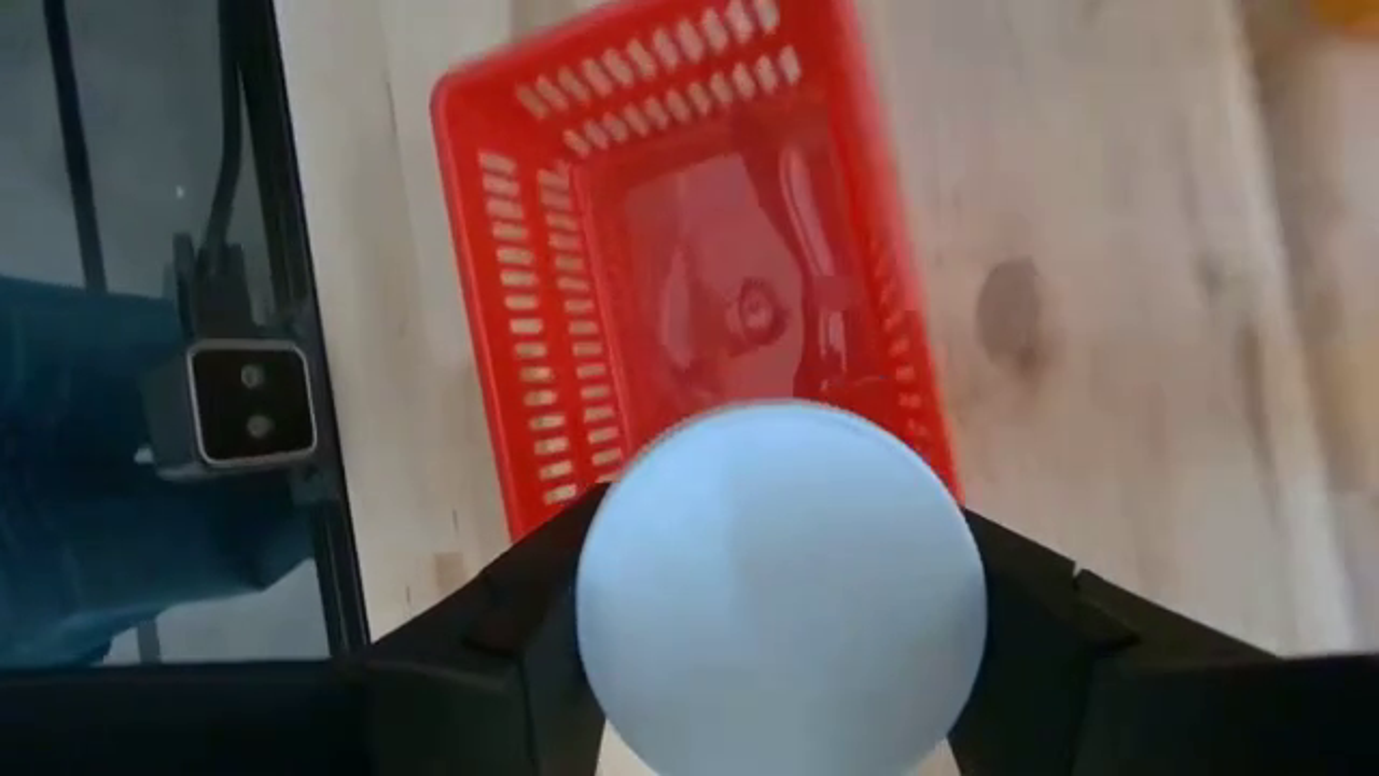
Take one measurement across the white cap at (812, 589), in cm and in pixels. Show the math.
Real span ≈ 4.4 cm
Edge pixels: (578, 589), (983, 589)
Apparent span = 983 − 578 = 405 px
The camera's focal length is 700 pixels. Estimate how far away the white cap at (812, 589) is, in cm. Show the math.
Depth = focal length × real span ÷ apparent span = 700 × 4.4 ÷ 405 = 7.6 cm
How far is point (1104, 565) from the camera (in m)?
0.189
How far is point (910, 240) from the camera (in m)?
0.203
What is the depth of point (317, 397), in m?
0.267
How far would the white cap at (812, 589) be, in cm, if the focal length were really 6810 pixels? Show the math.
Depth = focal length × real span ÷ apparent span = 6810 × 4.4 ÷ 405 = 74.0 cm
